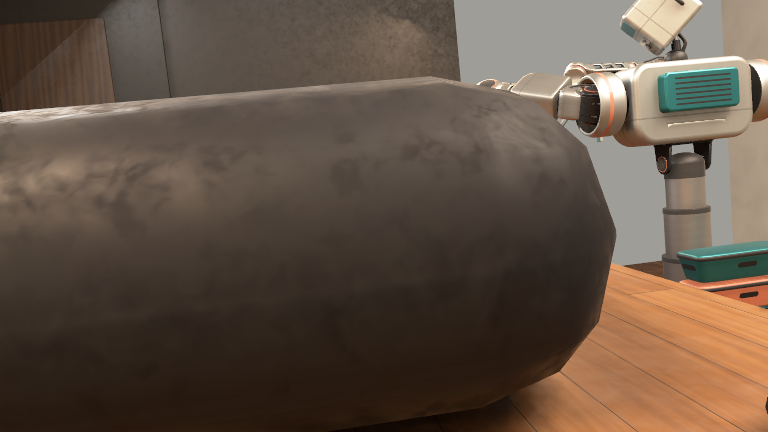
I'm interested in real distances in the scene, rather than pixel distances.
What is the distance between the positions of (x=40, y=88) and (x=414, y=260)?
13.519 ft

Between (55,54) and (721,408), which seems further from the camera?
(55,54)

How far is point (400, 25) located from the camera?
4.217m

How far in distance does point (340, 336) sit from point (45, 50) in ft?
13.534

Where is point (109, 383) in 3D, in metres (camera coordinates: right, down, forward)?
(-0.252, 0.153, 0.553)

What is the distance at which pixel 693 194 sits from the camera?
1921 mm

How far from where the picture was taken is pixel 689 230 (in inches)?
75.79

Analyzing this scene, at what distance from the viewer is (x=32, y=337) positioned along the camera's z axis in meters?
0.527

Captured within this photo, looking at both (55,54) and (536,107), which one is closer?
(536,107)

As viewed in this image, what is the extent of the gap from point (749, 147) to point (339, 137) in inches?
203.25

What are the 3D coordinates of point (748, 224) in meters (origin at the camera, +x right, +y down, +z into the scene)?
(2.969, 0.069, 4.915)

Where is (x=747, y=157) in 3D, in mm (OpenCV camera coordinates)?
(2918, -470, 4843)

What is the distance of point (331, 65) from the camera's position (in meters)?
4.175

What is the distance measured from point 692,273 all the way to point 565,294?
134.6 cm

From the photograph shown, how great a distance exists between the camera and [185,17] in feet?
13.206

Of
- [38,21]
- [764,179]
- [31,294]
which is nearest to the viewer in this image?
[31,294]

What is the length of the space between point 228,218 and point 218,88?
12.348ft

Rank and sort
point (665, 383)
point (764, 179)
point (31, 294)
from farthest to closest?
point (764, 179)
point (665, 383)
point (31, 294)

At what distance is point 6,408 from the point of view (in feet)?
1.789

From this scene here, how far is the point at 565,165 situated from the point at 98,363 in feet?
1.613

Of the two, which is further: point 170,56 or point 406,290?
point 170,56

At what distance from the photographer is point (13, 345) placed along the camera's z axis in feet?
1.728

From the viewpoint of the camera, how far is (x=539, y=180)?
61.4cm
